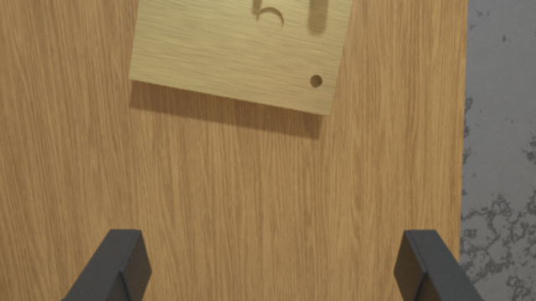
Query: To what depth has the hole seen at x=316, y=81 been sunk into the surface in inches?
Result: 0.6 inches
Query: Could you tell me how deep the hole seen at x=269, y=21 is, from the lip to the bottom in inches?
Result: 0.2 inches
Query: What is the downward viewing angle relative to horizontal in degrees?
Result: 78 deg
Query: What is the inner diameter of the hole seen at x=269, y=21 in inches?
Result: 1.1 inches
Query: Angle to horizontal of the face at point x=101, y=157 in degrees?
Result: 0 deg
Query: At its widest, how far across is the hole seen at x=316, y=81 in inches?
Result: 0.5 inches
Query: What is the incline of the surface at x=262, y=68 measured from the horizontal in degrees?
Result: 0 deg
